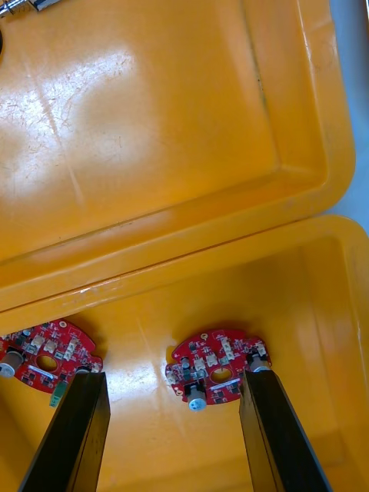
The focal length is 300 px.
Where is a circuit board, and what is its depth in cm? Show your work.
Pixel: (207, 357)
Edge pixels: (169, 382), (266, 350)
Size in pixels = sqrt((266 - 169)^2 + (382 - 350)^2) = 102 px
Physical size ≈ 8.8 cm
Depth = focal length * physical size / size in pixels = 300 * 8.8 / 102 = 25.9 cm
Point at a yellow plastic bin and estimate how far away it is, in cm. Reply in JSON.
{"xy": [310, 296], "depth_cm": 25.6}
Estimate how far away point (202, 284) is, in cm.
25.4
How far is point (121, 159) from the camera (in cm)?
22.6
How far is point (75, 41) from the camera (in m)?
0.204
